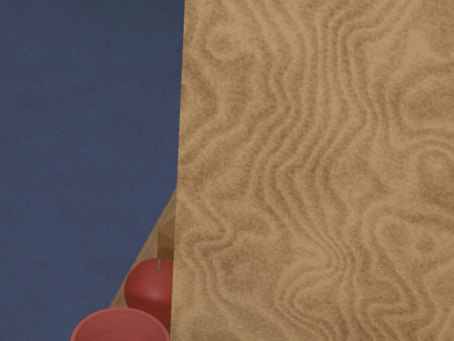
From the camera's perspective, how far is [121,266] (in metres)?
2.674

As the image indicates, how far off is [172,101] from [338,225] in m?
1.773

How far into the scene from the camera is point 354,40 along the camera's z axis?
110.7 centimetres

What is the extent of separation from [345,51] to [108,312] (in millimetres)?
403

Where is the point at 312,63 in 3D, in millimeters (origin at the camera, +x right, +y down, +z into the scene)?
(56, -70, 1131)

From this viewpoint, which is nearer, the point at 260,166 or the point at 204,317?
the point at 260,166

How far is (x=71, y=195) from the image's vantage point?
2788 mm

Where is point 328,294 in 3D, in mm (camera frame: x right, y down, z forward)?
(75, 91, 1263)

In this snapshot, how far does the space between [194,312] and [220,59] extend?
0.253m

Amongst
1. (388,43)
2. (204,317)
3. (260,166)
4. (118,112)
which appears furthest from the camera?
(118,112)

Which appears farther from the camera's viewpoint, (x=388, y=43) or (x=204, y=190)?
(x=204, y=190)

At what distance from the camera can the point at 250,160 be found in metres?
1.206

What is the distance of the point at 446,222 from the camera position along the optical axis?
1178 millimetres

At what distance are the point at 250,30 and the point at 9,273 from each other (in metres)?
1.580

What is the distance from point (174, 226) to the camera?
1.559m

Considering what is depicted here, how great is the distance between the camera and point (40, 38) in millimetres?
3084

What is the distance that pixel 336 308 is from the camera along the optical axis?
1270 millimetres

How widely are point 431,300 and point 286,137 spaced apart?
164mm

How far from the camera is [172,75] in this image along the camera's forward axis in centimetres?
302.6

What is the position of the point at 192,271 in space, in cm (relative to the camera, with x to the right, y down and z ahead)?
(-2.6, 7.6, 130.0)

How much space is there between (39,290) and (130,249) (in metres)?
0.167

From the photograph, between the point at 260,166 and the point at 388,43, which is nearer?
the point at 388,43

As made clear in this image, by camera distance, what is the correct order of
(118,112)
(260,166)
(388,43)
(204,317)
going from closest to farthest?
(388,43), (260,166), (204,317), (118,112)
